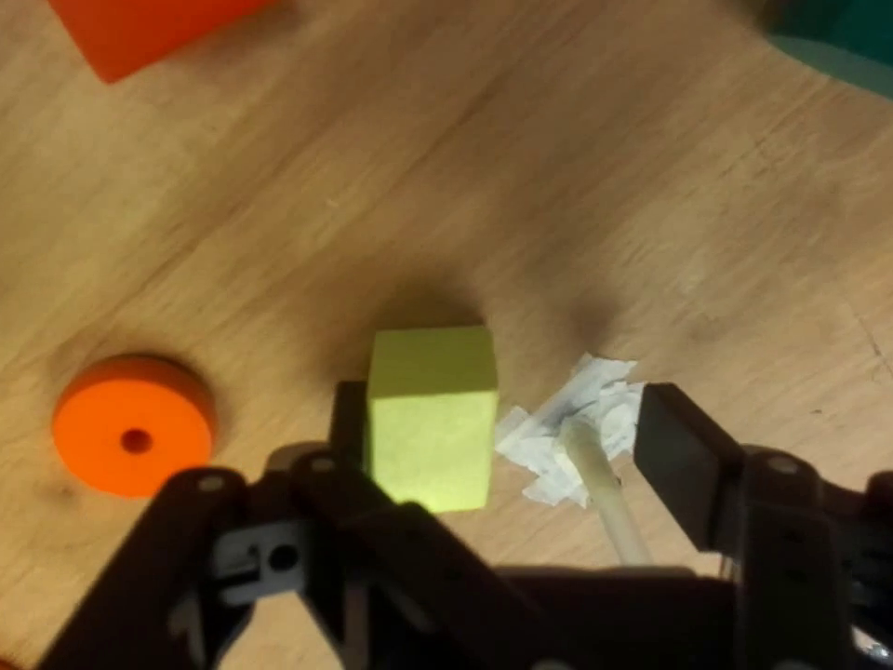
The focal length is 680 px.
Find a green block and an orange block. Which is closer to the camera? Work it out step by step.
Green block: pixel (432, 378), depth ≈ 14.9 cm
Orange block: pixel (126, 31), depth ≈ 10.1 cm
Depths: 10.1 < 14.9
Closer: orange block
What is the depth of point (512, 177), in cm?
14.9
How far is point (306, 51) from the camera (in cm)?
13.1
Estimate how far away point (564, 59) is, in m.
0.137
